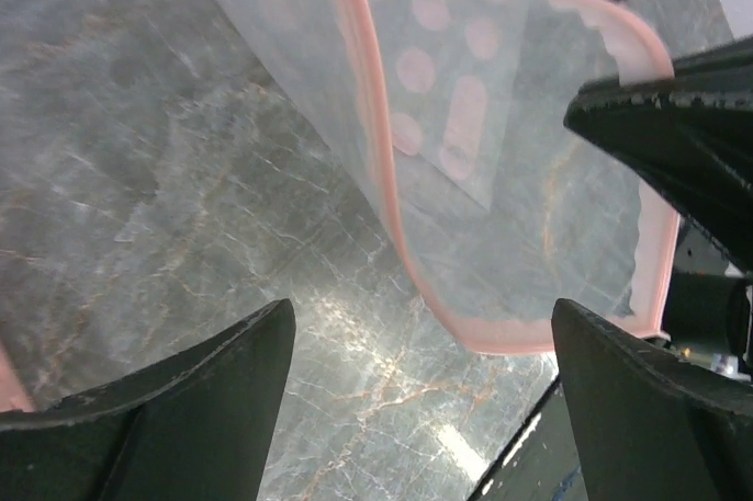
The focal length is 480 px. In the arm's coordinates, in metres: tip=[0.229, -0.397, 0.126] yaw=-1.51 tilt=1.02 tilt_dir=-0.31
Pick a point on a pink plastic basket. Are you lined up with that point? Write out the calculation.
Pink plastic basket: at (449, 139)
Where the gripper would land if lowered straight down: (312, 294)
Error right in the image ≈ 0.083 m
Error up in the image ≈ 0.092 m
Image right, in the arm's axes = (cos(yaw), sin(yaw)) = (cos(-1.51), sin(-1.51)) = (0.061, -0.998)
Image up, in the arm's axes = (-sin(yaw), cos(yaw)) = (0.998, 0.061)
Move = error right × image right + error up × image up = 0.083 × (0.061, -0.998) + 0.092 × (0.998, 0.061) = (0.097, -0.077) m
Goal = tip + move = (0.229, -0.397) + (0.097, -0.077) = (0.326, -0.474) m
Length of the move = √(0.097² + (-0.077)²) = 0.124 m
Lined up (within 0.02 m)? 0.124 ≥ 0.02, so no
